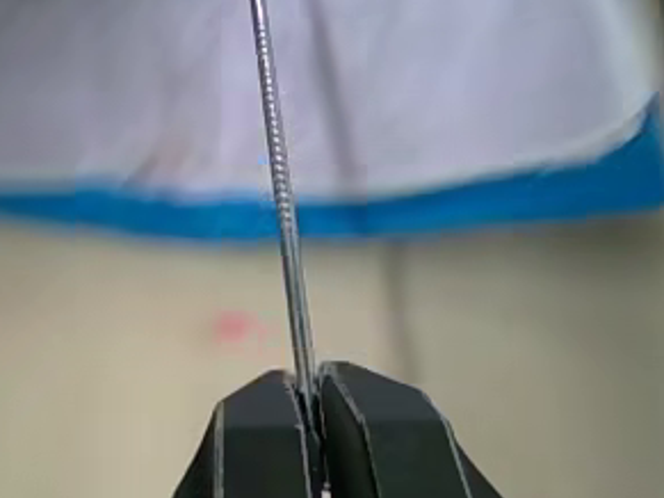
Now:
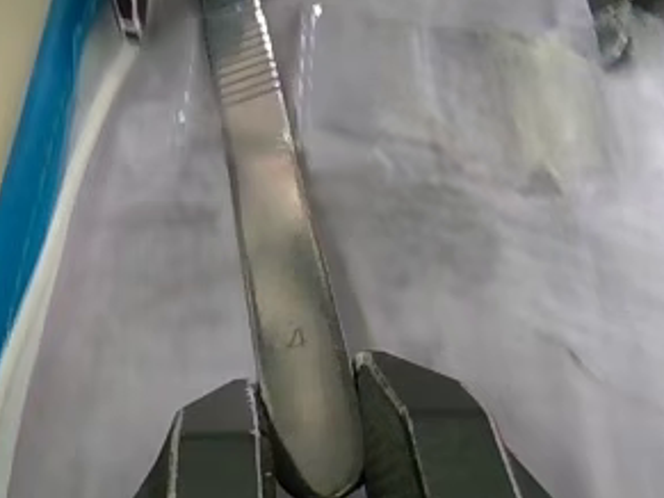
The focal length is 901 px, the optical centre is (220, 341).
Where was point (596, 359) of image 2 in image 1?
[133, 12]
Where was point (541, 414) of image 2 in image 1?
[90, 38]
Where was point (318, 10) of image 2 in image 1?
out of view
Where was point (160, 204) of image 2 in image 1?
out of view
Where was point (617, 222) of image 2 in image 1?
out of view
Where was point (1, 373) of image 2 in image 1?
out of view
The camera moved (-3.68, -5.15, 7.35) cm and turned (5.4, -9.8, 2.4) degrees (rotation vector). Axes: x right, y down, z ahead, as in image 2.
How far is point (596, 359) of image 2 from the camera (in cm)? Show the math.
Same point in image 1: (133, 12)
Lens distortion: small
Corrected for the turn = (133, 12) rotated by (-5.4, 9.8, -2.4) degrees = (276, 107)
Shift in x = 276 - 596 = -320 px
Pixels from centre = 276 - 220 = 56 px
Depth = (focal length · move right - pixels from centre · move ahead) / shift = (901 · (-3.68) - 56 · 7.35) / (-320) = (-3315.68 - 411.6) / (-320) = -3727.28 / (-320) = 11.6 cm
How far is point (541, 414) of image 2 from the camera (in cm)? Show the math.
Same point in image 1: (90, 38)
Lens distortion: small
Corrected for the turn = (90, 38) rotated by (-5.4, 9.8, -2.4) degrees = (236, 135)
Shift in x = 236 - 541 = -305 px
Pixels from centre = 236 - 220 = 16 px
Depth = (focal length · move right - pixels from centre · move ahead) / shift = (901 · (-3.68) - 16 · 7.35) / (-305) = (-3315.68 - 117.6) / (-305) = -3433.28 / (-305) = 11.3 cm
